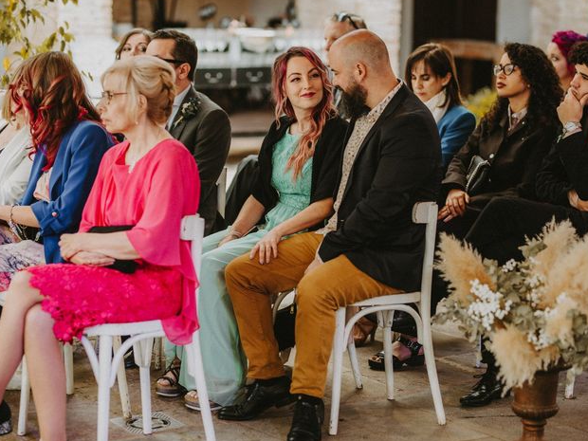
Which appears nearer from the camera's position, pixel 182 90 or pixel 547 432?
pixel 547 432

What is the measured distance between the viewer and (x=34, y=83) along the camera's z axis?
393 centimetres

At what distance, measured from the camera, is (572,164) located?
4156 millimetres

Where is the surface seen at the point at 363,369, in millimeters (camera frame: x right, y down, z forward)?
(324, 692, 4688)

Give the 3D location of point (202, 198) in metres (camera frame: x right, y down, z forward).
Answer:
(-0.43, -0.10, 4.70)

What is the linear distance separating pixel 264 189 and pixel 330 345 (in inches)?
35.8

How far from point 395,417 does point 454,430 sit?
10.1 inches

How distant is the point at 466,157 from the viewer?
4804mm

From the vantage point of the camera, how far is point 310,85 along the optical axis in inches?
165

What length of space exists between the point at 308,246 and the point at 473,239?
2.42 ft

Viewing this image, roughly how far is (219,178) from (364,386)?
3.91 feet

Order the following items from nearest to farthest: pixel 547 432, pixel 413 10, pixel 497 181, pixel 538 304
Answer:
1. pixel 538 304
2. pixel 547 432
3. pixel 497 181
4. pixel 413 10

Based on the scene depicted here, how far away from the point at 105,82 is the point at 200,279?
3.15 feet

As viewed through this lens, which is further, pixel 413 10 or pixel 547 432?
pixel 413 10

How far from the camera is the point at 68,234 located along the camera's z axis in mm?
3500

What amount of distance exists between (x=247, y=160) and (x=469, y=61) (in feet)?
31.1

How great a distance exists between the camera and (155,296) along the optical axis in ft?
11.1

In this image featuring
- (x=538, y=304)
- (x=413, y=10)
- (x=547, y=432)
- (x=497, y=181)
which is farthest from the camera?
(x=413, y=10)

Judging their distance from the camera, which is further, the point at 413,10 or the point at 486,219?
the point at 413,10

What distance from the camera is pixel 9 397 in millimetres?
4298

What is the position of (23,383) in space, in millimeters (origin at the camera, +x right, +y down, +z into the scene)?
(-1037, 624, 3862)

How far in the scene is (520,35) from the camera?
12864mm

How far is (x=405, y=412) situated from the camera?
4095 millimetres
